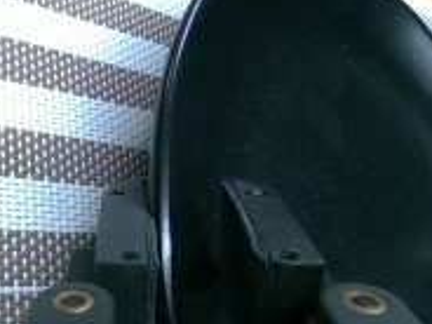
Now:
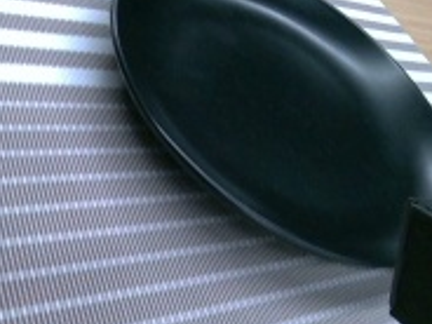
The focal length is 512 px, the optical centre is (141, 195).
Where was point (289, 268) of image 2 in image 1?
out of view
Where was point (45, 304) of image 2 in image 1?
out of view
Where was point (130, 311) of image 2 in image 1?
out of view
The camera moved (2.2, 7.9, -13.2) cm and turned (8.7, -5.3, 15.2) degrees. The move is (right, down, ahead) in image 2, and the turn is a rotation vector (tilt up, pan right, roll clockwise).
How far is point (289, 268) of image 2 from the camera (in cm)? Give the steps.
Match in image 1: out of view, so can't triangulate
Estimated depth ≈ 22.6 cm
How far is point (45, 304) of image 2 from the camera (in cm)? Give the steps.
Match in image 1: out of view, so can't triangulate
Estimated depth ≈ 17.1 cm
